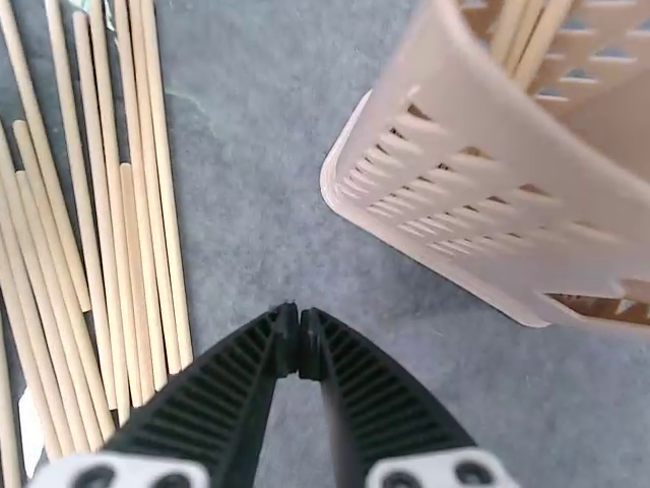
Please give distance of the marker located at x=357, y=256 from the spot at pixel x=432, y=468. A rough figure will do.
No marker in view

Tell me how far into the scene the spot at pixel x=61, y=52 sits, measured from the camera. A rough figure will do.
21 cm

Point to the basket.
x=478, y=203

